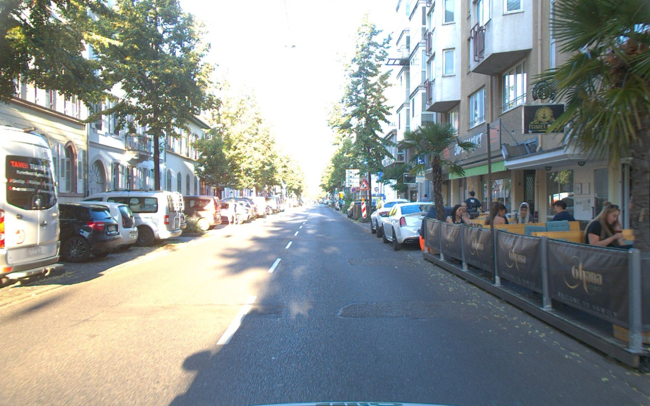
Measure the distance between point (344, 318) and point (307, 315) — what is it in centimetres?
55

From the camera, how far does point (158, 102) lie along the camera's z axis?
76.0 feet

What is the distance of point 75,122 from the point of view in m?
26.8

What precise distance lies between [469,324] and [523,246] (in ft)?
4.79

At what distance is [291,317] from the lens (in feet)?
23.8

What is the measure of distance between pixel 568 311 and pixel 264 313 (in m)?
3.93

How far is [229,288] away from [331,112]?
1299 inches

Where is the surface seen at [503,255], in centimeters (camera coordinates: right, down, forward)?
(272, 84, 856)

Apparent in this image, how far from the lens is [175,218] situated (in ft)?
62.9

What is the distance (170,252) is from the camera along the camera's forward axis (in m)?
17.5

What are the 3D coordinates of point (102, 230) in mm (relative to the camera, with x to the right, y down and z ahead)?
(-5769, 734, 13834)

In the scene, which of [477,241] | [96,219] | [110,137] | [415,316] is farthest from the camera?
[110,137]

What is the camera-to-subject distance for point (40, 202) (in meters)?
8.91

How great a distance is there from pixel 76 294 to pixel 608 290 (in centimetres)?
806

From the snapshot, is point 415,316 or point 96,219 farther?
point 96,219

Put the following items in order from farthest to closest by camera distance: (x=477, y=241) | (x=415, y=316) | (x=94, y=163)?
(x=94, y=163)
(x=477, y=241)
(x=415, y=316)

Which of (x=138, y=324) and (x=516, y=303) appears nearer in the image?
(x=138, y=324)

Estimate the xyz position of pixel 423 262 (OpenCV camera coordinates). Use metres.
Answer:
(2.44, 1.56, 14.39)

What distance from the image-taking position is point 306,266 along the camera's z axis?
12976 mm

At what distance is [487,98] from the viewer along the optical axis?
24833 millimetres

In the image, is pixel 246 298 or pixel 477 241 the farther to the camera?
pixel 477 241

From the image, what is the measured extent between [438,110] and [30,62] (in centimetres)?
2424

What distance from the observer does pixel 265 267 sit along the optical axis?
1285cm
